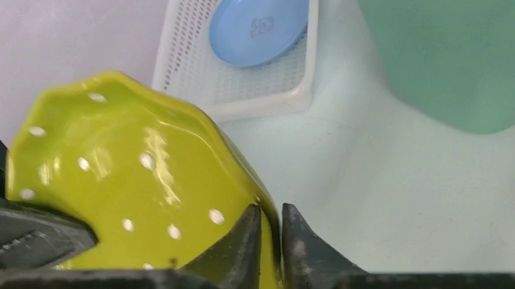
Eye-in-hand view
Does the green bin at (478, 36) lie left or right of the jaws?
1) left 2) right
2)

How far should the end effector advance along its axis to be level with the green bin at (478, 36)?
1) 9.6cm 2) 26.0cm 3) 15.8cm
3)

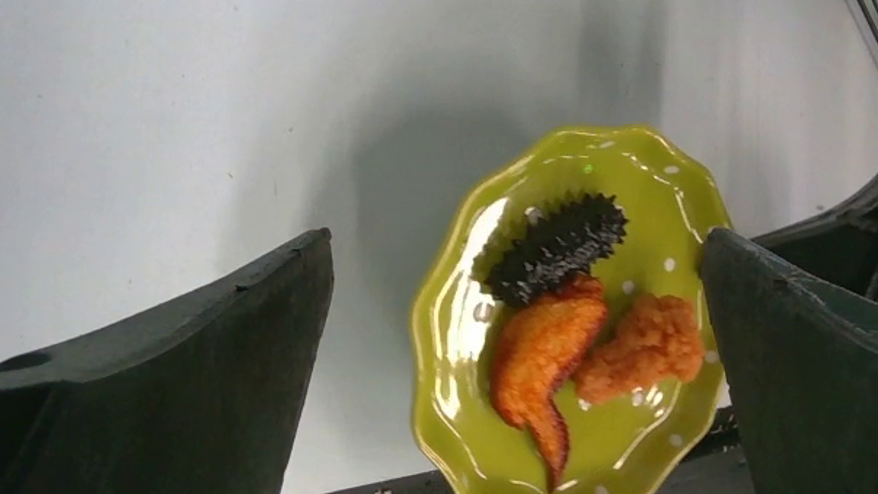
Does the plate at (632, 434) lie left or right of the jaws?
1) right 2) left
1)

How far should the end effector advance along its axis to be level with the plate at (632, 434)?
1.8cm

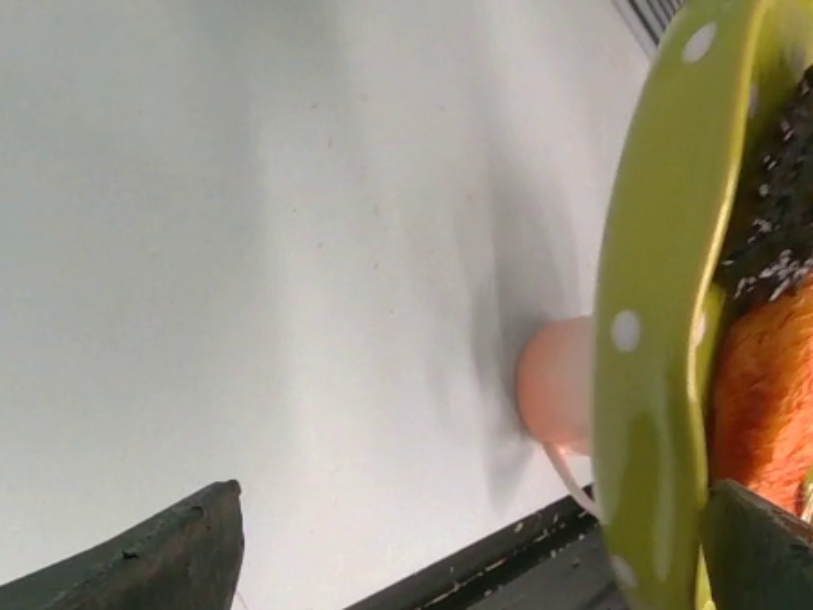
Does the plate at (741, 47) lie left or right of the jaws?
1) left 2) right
2)

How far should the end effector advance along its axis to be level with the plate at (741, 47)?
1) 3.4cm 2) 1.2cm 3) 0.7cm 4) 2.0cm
1)

